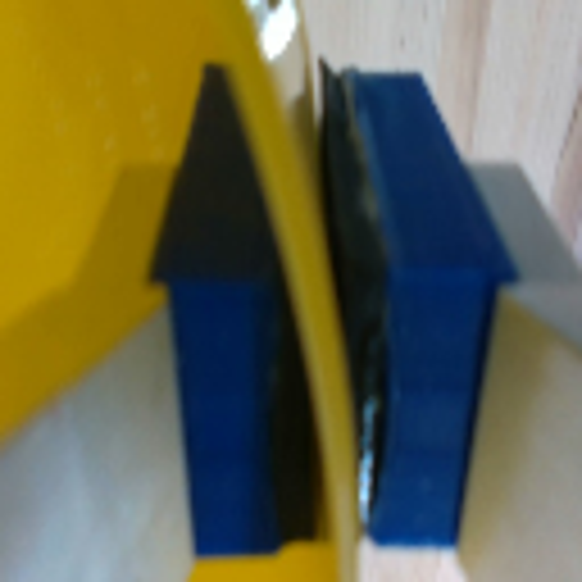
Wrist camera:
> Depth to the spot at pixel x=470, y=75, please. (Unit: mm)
about 372 millimetres
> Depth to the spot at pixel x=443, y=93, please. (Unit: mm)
about 374 millimetres
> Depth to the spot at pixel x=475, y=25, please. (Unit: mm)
about 358 millimetres
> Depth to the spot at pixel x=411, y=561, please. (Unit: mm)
about 576 millimetres
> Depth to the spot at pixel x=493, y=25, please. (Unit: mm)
about 360 millimetres
